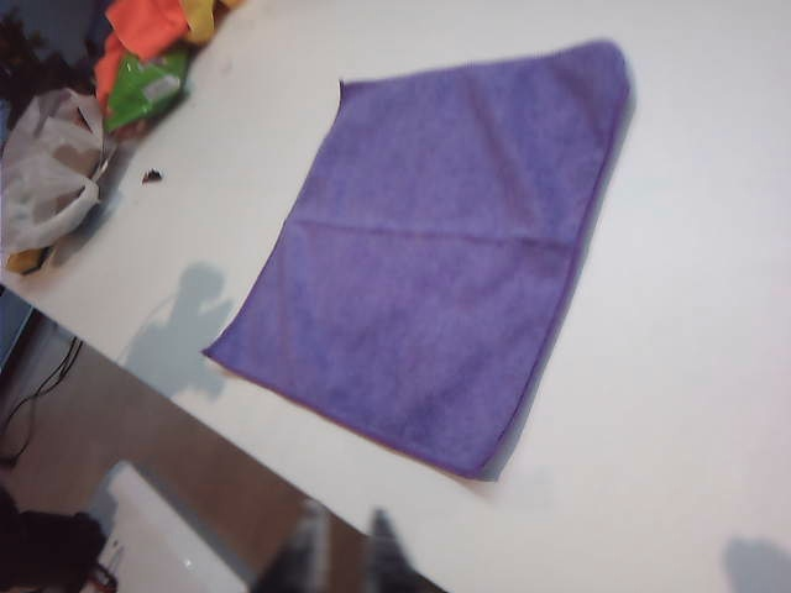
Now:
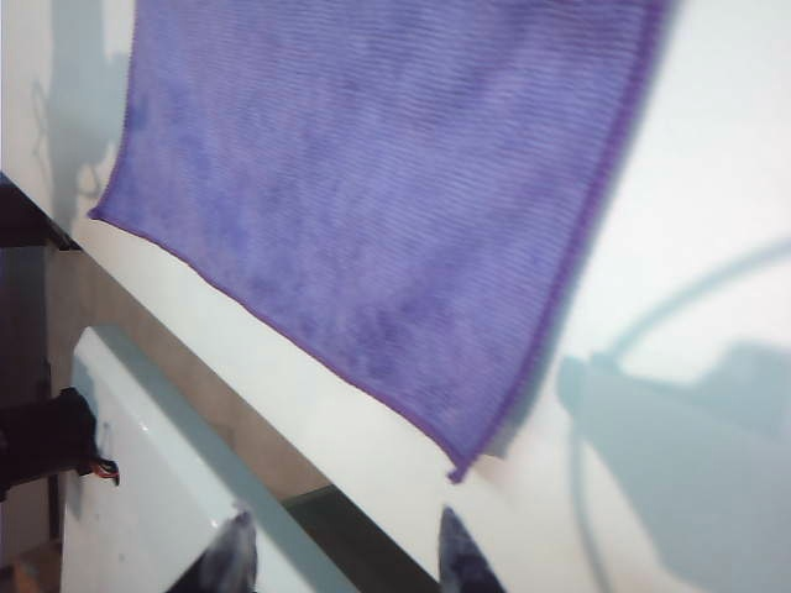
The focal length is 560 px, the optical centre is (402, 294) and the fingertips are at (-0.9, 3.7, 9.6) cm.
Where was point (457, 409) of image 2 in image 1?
[470, 450]
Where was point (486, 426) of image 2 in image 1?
[488, 455]
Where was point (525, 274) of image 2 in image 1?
[516, 369]
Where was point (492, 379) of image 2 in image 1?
[494, 429]
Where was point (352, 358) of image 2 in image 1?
[402, 429]
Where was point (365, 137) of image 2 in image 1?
[429, 308]
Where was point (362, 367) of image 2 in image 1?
[408, 434]
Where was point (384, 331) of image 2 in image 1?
[427, 409]
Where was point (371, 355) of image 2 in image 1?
[415, 425]
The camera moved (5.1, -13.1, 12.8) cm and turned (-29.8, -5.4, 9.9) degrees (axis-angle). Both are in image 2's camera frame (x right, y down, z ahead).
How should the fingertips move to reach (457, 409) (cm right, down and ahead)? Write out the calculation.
Match in image 1: (470, 450)
Lens distortion: small
Without the rotation = (470, 450) rotated by (29.8, 5.4, -9.9) degrees = (526, 134)
Shift in y = 134 - 409 = -275 px
Pixels from centre = 134 - 294 = -160 px
Depth = (focal length * move down - pixels from centre * move ahead) / shift = (560 * (-13.1) - (-160) * 12.8) / (-275) = (-7336 - (-2048)) / (-275) = -5288 / (-275) = 19.2 cm
Right of the camera = (x - centre x) * depth / focal length = (457 - 402) * 19.2 / 560 = 1.9 cm
Down from the camera = (y - centre y) * depth / focal length = (409 - 294) * 19.2 / 560 = 3.9 cm
From the fingertips = (right, down, depth) - fingertips = (1.9, 3.9, 19.2) - (-0.9, 3.7, 9.6) = (2.8, 0.2, 9.6) cm
Between the fingers? no
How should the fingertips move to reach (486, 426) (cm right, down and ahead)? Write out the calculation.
Match in image 1: (488, 455)
Lens distortion: small
Without the rotation = (488, 455) rotated by (29.8, 5.4, -9.9) degrees = (545, 136)
Shift in y = 136 - 426 = -290 px
Pixels from centre = 136 - 294 = -158 px
Depth = (focal length * move down - pixels from centre * move ahead) / shift = (560 * (-13.1) - (-158) * 12.8) / (-290) = (-7336 - (-2022.4)) / (-290) = -5313.6 / (-290) = 18.3 cm
Right of the camera = (x - centre x) * depth / focal length = (486 - 402) * 18.3 / 560 = 2.7 cm
Down from the camera = (y - centre y) * depth / focal length = (426 - 294) * 18.3 / 560 = 4.3 cm
From the fingertips = (right, down, depth) - fingertips = (2.7, 4.3, 18.3) - (-0.9, 3.7, 9.6) = (3.6, 0.6, 8.7) cm
Between the fingers? no
